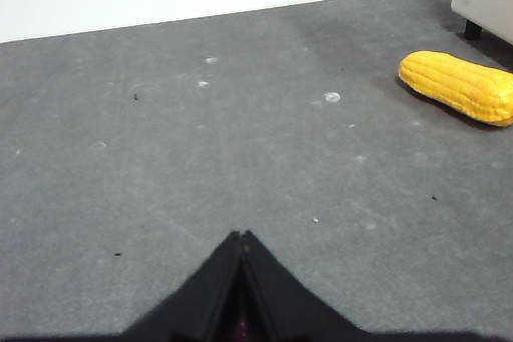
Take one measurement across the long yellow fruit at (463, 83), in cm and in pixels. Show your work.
True size ~ 4.2 cm
Opposite edges: (456, 110), (470, 63)
Apparent size = sqrt((470 - 456)**2 + (110 - 63)**2) = 49 px
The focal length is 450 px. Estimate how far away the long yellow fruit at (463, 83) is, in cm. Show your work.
Depth = focal length * true size / apparent size = 450 * 4.2 / 49 = 38.6 cm
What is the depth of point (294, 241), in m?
0.30
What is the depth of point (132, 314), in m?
0.26
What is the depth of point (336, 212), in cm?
31.6
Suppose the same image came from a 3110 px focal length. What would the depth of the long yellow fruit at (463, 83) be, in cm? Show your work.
Depth = focal length * true size / apparent size = 3110 * 4.2 / 49 = 266.6 cm
